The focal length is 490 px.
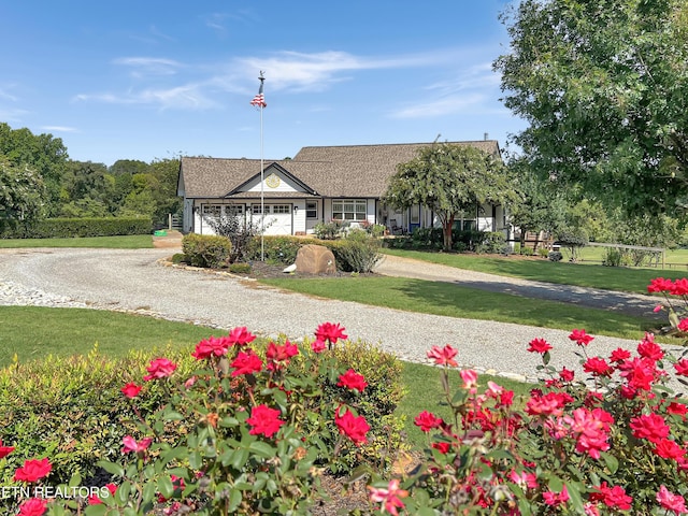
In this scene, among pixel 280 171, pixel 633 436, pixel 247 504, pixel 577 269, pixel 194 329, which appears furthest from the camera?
pixel 280 171

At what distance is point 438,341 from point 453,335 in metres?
0.51

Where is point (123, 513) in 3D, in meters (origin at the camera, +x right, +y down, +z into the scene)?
(-0.83, 0.96, 1.87)

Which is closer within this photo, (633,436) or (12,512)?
(633,436)

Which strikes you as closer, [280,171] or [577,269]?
[577,269]

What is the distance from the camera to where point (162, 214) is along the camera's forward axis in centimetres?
4406

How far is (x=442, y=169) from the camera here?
2506 centimetres

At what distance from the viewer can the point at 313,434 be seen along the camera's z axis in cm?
262

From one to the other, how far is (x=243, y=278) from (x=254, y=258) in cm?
344

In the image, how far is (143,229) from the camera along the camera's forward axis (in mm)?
36125

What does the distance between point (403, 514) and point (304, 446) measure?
1.58 feet

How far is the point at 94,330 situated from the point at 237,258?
10.2 meters

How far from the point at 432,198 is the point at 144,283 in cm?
1548

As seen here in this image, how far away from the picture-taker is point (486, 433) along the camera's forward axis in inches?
76.0

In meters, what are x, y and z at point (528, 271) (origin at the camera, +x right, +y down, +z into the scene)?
(7.49, 0.55, 20.11)

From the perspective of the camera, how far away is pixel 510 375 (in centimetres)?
657

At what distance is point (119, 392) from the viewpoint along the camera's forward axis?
11.0 ft

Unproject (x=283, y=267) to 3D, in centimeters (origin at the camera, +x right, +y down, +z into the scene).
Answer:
(-221, 33, 1802)

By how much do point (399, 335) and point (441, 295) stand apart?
15.8ft

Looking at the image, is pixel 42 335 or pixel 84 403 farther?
pixel 42 335

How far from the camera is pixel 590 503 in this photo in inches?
81.8

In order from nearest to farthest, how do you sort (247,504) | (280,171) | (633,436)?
(247,504) < (633,436) < (280,171)

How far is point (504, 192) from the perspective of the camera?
25.6 meters
